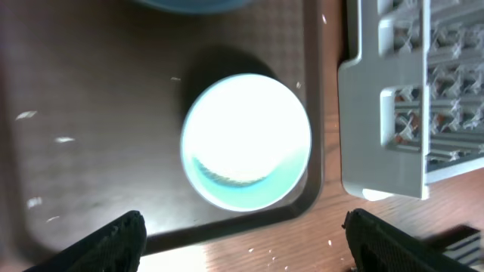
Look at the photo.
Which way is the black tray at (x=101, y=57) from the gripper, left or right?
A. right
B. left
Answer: B
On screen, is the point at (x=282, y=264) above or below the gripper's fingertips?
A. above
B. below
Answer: B
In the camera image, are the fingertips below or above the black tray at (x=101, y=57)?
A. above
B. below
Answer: B
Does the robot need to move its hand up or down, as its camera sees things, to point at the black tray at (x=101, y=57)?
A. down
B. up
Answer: B
